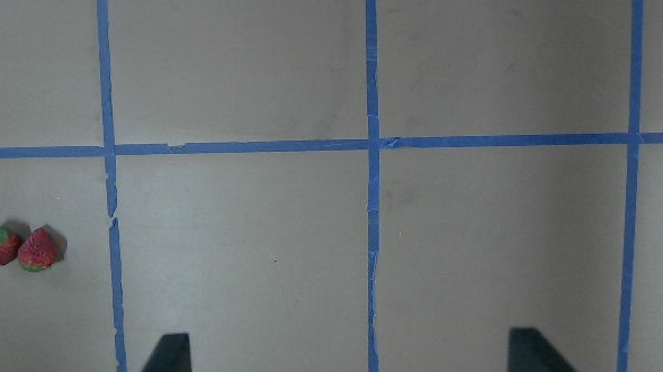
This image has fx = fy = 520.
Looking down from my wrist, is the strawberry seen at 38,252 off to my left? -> yes
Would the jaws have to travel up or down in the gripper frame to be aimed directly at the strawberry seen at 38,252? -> down
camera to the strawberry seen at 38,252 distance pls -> 46.9 centimeters
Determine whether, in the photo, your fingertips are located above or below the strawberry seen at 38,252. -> below
